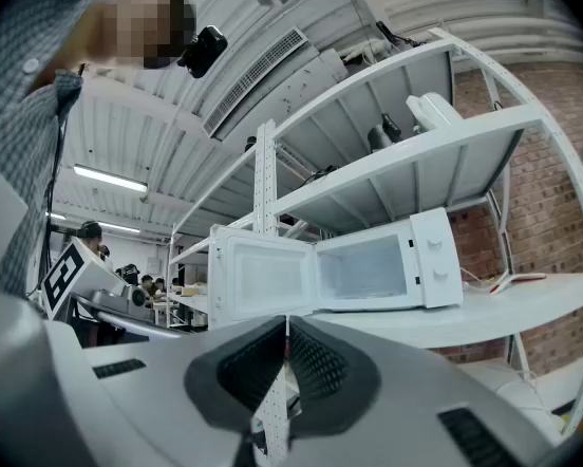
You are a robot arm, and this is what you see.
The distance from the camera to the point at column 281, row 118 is 120.3 cm.
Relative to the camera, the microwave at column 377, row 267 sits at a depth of 64.9 cm.
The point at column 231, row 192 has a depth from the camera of 116.1 cm.
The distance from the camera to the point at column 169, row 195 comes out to 253.9 cm.
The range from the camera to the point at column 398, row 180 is 44.8 cm.
